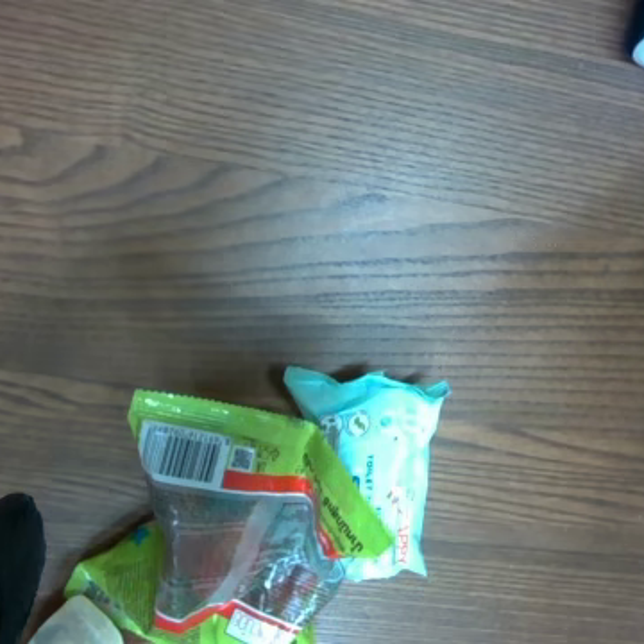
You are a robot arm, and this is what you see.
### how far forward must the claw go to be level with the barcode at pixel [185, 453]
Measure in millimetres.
125

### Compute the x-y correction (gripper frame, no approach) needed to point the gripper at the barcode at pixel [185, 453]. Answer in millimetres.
left 65; down 85

